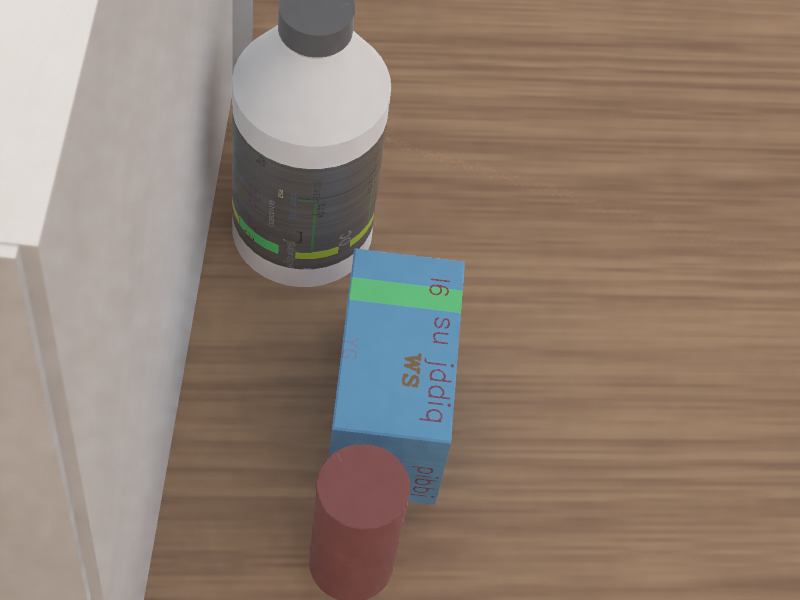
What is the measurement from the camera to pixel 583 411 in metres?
0.71

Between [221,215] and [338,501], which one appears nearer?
[338,501]

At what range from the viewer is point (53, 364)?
38.9cm

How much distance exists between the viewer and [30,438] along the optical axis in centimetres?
41.7

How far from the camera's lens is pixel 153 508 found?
64.2cm

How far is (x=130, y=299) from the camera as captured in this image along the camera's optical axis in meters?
0.50

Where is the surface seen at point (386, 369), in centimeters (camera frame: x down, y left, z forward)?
(2.8, 0.5, 64.4)

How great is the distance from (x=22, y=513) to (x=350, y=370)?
0.21 metres

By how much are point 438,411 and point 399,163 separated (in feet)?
0.59

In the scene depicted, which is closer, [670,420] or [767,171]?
[670,420]

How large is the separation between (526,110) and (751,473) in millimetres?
219

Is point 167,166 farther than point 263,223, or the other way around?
point 263,223

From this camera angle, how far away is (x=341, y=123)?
0.64 metres

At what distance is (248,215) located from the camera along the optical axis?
702 mm

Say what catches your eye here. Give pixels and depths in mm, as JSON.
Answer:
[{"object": "box", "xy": [401, 362], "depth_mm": 646}, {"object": "cylinder", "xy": [357, 521], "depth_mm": 591}]

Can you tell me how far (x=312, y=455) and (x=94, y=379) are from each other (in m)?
0.25

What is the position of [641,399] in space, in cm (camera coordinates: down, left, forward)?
(4.5, -10.9, 71.6)

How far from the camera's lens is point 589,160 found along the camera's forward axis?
2.579 feet
